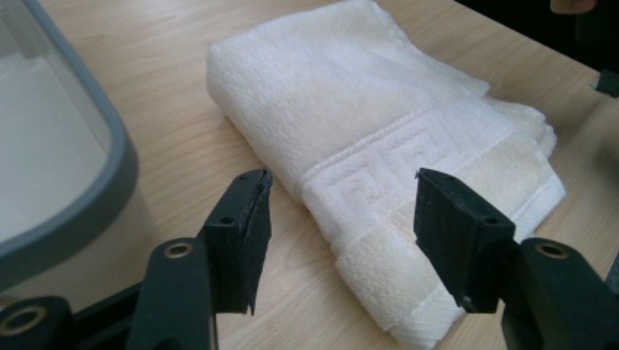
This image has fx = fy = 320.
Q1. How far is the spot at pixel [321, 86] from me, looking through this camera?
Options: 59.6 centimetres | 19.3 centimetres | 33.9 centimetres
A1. 19.3 centimetres

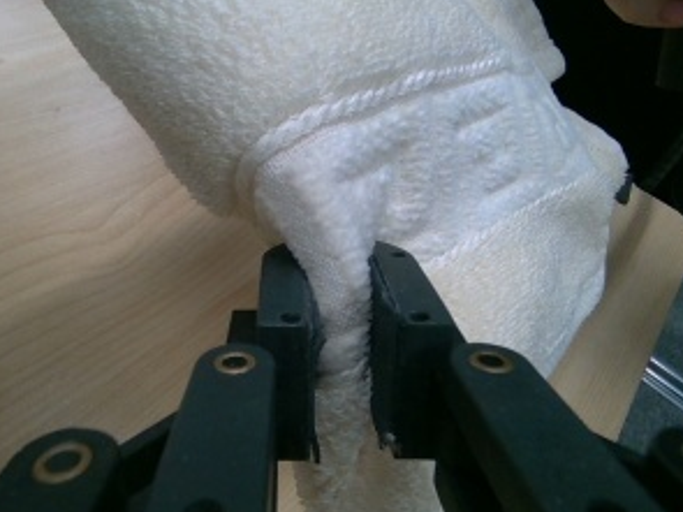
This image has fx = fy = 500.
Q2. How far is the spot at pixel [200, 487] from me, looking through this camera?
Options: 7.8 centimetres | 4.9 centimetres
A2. 4.9 centimetres

